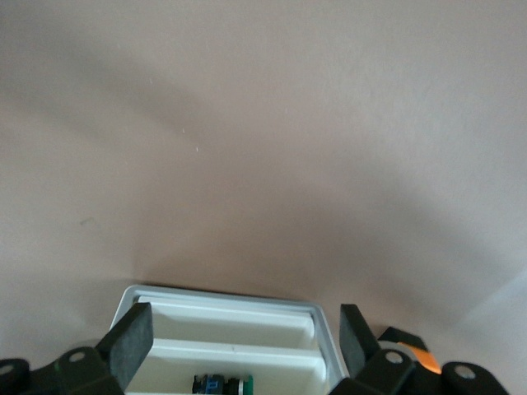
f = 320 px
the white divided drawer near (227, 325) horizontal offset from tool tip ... left: 1.9 inches
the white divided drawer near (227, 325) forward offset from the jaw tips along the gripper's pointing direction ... 11.6 inches
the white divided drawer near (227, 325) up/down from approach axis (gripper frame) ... down: 5.8 inches
